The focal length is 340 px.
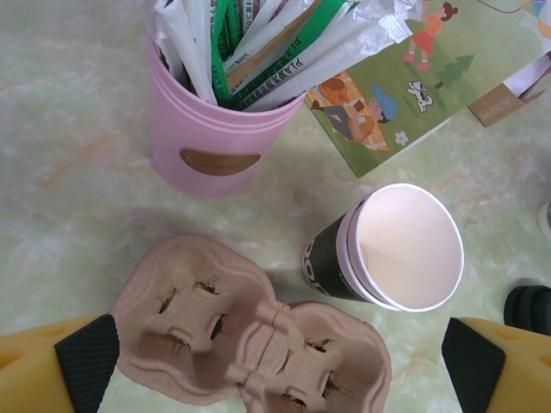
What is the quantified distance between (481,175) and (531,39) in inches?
11.08

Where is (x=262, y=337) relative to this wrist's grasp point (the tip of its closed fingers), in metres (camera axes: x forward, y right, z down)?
(0.149, -0.011, 0.065)

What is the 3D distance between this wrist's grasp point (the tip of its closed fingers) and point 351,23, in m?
0.13

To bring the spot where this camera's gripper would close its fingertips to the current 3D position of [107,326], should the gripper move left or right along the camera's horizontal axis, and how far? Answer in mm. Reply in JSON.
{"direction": "left", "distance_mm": 46}

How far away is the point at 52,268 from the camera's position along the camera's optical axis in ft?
0.89

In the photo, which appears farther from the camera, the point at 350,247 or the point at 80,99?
the point at 80,99

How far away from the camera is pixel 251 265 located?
257mm

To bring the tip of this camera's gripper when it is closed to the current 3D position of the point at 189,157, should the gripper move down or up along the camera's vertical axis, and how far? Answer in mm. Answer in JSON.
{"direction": "up", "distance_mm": 65}

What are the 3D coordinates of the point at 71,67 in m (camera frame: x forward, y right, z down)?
(0.319, -0.195, -0.132)

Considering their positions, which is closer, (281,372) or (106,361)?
(106,361)

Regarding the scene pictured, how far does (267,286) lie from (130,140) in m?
0.19

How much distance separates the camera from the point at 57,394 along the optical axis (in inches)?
2.76

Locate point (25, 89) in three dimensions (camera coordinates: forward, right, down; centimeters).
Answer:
(30.1, -22.5, -10.5)

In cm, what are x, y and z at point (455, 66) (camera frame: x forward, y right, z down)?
(24.4, 13.1, -10.2)

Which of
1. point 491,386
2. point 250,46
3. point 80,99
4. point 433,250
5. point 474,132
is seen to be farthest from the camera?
point 474,132

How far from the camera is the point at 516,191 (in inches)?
18.20

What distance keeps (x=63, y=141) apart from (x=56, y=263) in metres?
0.11

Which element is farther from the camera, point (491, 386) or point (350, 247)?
point (350, 247)

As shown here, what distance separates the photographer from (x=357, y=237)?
0.22 metres

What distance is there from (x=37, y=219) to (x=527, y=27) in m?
0.38

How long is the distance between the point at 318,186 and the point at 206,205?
0.12m

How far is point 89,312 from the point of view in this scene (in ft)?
0.88

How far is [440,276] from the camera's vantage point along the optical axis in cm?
24.6

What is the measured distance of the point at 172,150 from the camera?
247 millimetres

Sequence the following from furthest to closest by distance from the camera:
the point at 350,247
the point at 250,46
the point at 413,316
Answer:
the point at 413,316, the point at 350,247, the point at 250,46

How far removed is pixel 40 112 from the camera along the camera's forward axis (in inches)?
11.80

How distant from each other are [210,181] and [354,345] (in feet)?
0.59
